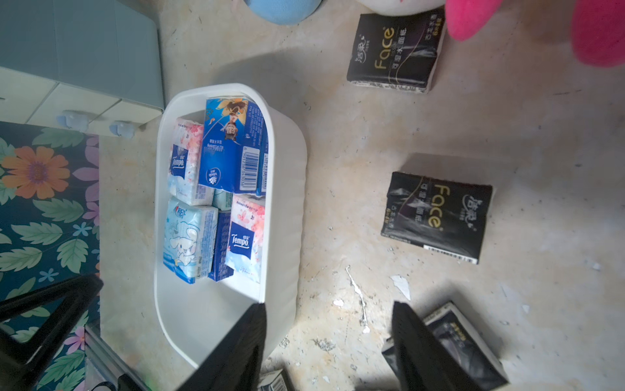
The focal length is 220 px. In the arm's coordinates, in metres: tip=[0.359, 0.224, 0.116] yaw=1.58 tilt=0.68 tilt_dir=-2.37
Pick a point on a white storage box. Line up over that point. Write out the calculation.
White storage box: pixel (200, 310)
Spot straight below the gripper: (381, 257)
Error right in the image ≈ -0.200 m
Error up in the image ≈ -0.077 m
Image right, in the arm's axes = (cos(yaw), sin(yaw)) = (cos(1.58), sin(1.58)) = (-0.009, 1.000)
Image up, in the arm's axes = (-sin(yaw), cos(yaw)) = (-1.000, -0.009)
Move = error right * image right + error up * image up = -0.200 * (-0.009, 1.000) + (-0.077) * (-1.000, -0.009) = (0.079, -0.199) m
Target = tip + move = (0.359, 0.224) + (0.079, -0.199) = (0.438, 0.025) m
Length of the move = sqrt(0.079^2 + (-0.199)^2) = 0.214 m
Already lined up (within 0.02 m)? 0.214 >= 0.02, so no
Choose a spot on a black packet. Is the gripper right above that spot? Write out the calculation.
Black packet: pixel (435, 216)
Spot straight below the gripper: (381, 257)
Error right in the image ≈ 0.041 m
Error up in the image ≈ 0.037 m
Image right, in the arm's axes = (cos(yaw), sin(yaw)) = (cos(1.58), sin(1.58)) = (-0.009, 1.000)
Image up, in the arm's axes = (-sin(yaw), cos(yaw)) = (-1.000, -0.009)
Move = error right * image right + error up * image up = 0.041 * (-0.009, 1.000) + 0.037 * (-1.000, -0.009) = (-0.037, 0.041) m
Target = tip + move = (0.359, 0.224) + (-0.037, 0.041) = (0.322, 0.265) m
Length of the move = sqrt((-0.037)^2 + 0.041^2) = 0.055 m
Lined up (within 0.02 m)? 0.055 >= 0.02, so no
